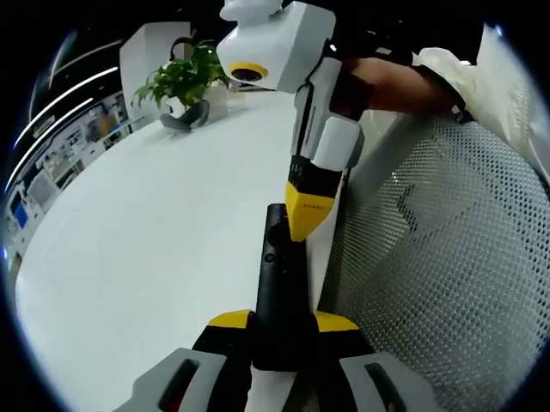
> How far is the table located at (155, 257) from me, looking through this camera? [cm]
15.8cm
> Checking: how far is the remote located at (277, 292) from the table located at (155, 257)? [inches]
5.6in
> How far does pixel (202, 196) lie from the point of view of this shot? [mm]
228mm
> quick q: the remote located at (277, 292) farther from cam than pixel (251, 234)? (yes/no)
no
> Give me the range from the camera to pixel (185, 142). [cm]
38.5cm
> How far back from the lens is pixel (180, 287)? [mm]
138mm
